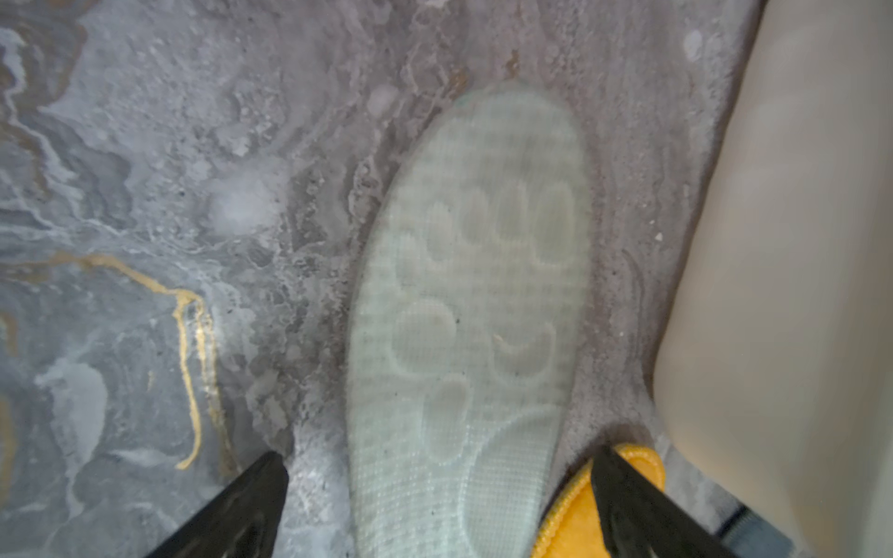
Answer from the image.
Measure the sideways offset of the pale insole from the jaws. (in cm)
right: 0.9cm
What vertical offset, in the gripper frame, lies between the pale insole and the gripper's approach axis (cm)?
up: 3.0cm
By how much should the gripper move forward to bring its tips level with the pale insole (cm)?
3.2cm
